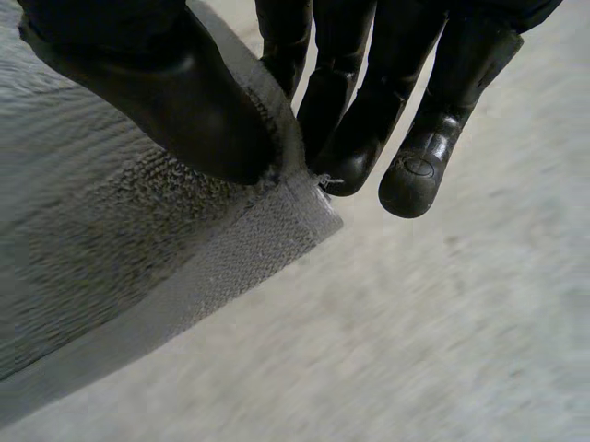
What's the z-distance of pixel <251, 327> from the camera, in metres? The camera is 0.534 metres from pixel <251, 327>.
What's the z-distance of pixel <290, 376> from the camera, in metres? The camera is 0.533 metres from pixel <290, 376>.
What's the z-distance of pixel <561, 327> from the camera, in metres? The camera is 0.620 metres from pixel <561, 327>.
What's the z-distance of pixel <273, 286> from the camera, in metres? The camera is 0.548 metres from pixel <273, 286>.
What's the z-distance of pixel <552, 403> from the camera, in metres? The camera is 0.593 metres from pixel <552, 403>.
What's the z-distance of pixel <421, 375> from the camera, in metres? The camera is 0.566 metres from pixel <421, 375>.
